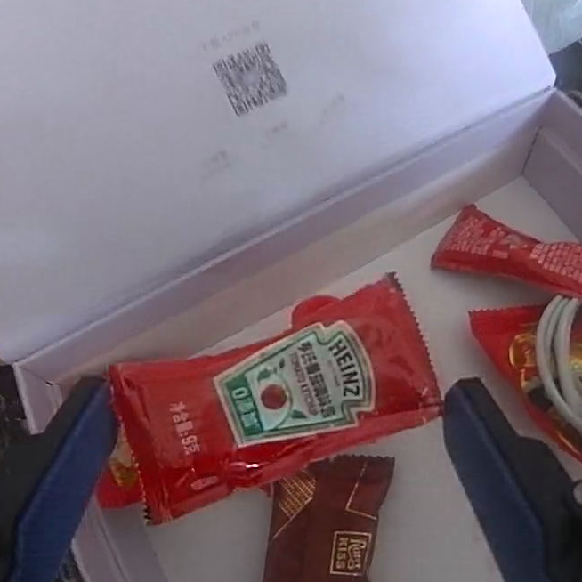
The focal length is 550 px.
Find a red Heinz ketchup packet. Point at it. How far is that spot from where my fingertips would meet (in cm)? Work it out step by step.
Where the fingertips would meet: at (282, 374), depth ≈ 13.1 cm
Red Heinz ketchup packet: at (245, 416), depth ≈ 11.1 cm
Ahead = object depth − fingertip depth = 11.1 − 13.1 = -2.0 cm
Right of the fingertips ≈ -0.8 cm
Down from the fingertips ≈ 0.5 cm
Distance = √(ahead² + right² + down²) = √((-2.0)² + (-0.8)² + 0.5²) = 2.2 cm
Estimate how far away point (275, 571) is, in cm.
15.7
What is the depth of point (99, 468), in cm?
9.8
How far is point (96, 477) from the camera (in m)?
0.096
